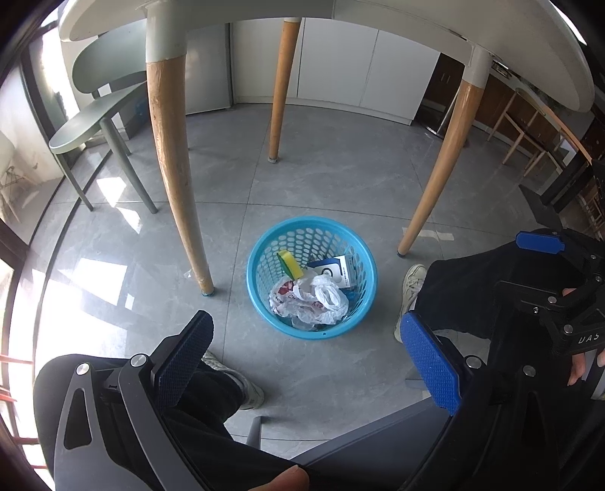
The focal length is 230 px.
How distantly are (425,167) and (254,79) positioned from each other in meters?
1.10

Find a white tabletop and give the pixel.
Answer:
[416,22]

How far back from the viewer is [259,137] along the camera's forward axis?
41.12 inches

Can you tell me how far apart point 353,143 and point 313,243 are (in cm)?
77.3

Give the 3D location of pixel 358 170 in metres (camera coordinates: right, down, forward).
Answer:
(0.233, -0.359, 0.986)

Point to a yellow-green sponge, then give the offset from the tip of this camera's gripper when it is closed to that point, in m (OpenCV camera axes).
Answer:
(289, 263), offset (-0.035, -0.007, 0.344)

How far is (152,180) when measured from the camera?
2.809 ft

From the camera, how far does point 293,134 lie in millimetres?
1077

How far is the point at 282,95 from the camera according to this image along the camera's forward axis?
64.0 centimetres

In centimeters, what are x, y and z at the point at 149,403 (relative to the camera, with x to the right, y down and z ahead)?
(-4.9, 4.8, 4.7)

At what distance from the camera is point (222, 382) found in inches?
14.37

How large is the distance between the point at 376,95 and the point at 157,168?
128.0cm

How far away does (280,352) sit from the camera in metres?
0.59

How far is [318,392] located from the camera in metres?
0.55

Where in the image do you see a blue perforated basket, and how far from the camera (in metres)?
(261,260), 0.487 metres

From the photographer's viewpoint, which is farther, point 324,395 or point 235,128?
point 235,128

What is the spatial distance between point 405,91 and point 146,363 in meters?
1.56

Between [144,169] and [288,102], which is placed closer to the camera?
[144,169]

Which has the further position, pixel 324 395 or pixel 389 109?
pixel 389 109

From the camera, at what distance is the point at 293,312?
1.736 feet

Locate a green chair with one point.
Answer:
(90, 117)
